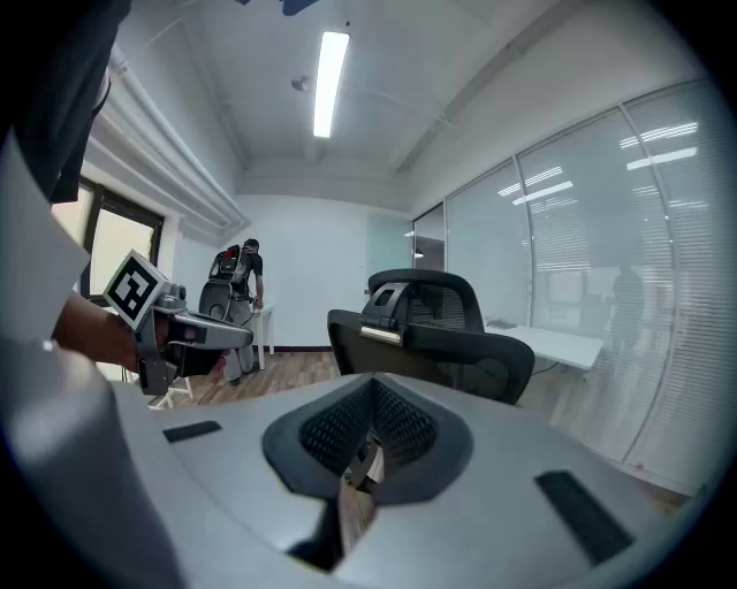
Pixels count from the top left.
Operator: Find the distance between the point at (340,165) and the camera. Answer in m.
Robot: 2.560 m.
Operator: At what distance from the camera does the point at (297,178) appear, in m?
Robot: 2.397 m.
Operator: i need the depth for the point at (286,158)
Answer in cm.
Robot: 231.3 cm.
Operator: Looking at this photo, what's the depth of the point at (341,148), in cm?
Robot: 227.3 cm.
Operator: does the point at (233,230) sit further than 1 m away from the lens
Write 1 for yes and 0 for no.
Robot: 1
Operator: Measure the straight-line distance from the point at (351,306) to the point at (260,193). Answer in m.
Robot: 2.330 m.
